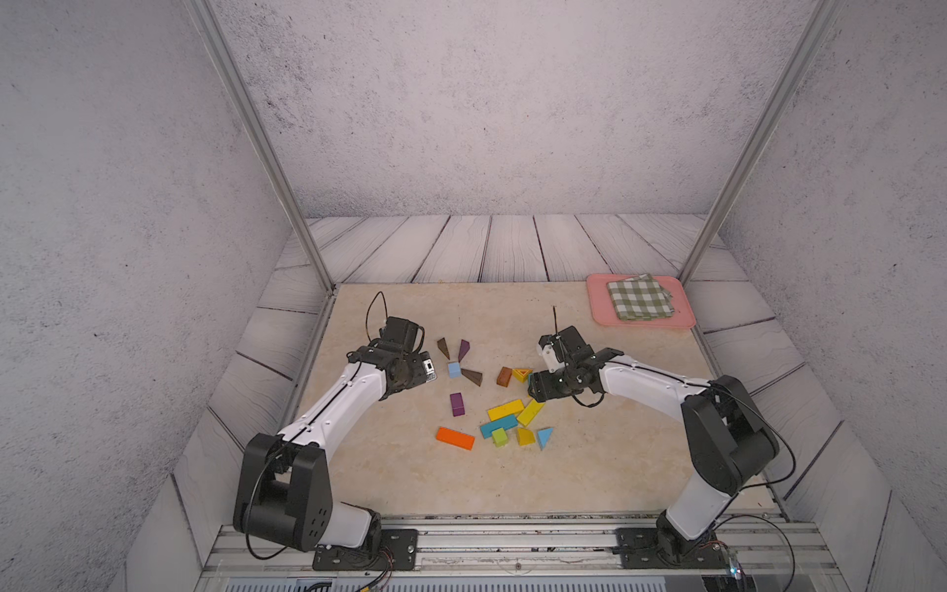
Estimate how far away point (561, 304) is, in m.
1.185
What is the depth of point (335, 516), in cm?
53.9
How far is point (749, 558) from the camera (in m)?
0.746
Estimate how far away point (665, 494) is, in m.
0.819
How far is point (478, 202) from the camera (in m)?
1.053
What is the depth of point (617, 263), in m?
1.224
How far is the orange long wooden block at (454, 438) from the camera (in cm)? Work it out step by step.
Real size ≈ 9.3 cm
Edges: (436, 432), (473, 443)
Size in the image = sqrt((473 - 436)^2 + (443 - 432)^2) = 39 px
Focal length ≈ 370 px
Depth = focal length * real size / size in the image = 370 * 9.3 / 39 = 88.2 cm
